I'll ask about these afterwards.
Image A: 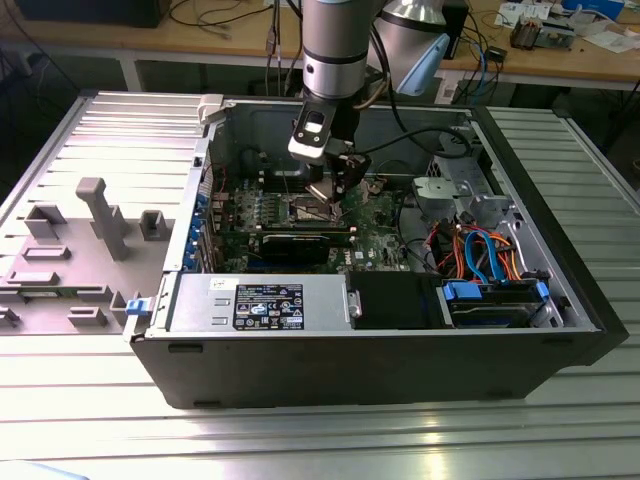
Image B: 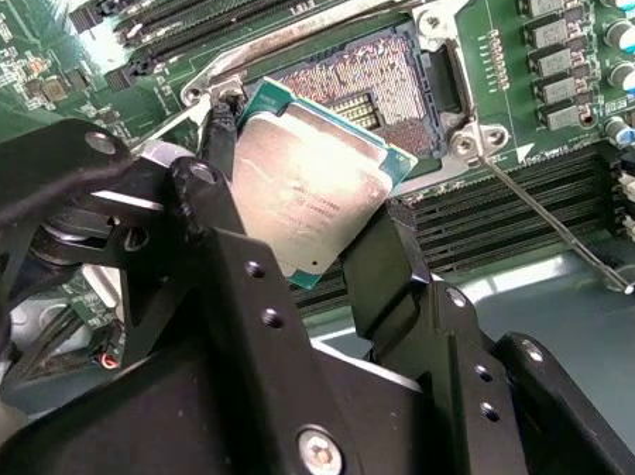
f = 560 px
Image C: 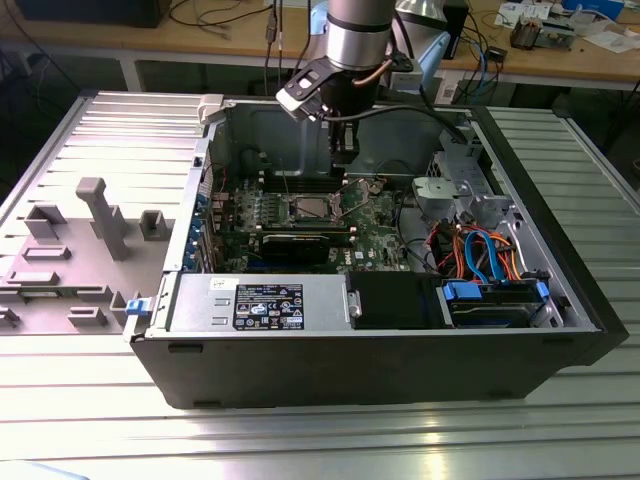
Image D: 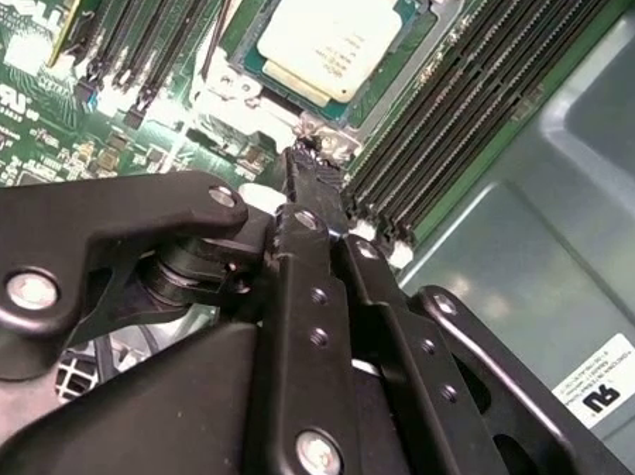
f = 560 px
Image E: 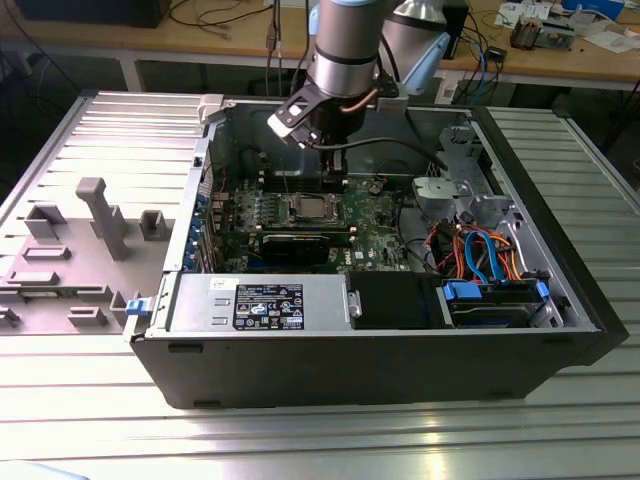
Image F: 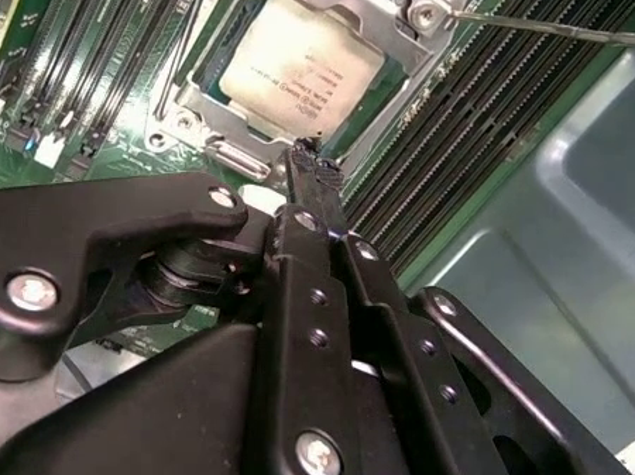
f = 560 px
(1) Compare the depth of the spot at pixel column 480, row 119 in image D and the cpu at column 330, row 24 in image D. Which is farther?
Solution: The spot at pixel column 480, row 119 in image D
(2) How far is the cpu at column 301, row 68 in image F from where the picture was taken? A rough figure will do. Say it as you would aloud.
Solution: Seventeen centimetres
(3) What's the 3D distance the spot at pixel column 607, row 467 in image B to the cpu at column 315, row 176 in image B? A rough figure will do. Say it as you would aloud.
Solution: Nine centimetres
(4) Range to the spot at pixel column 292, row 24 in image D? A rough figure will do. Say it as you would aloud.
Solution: Twenty centimetres
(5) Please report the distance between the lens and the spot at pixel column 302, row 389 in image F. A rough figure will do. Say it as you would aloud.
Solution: Seven centimetres
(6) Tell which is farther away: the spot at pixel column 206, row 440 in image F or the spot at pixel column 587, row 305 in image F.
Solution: The spot at pixel column 587, row 305 in image F
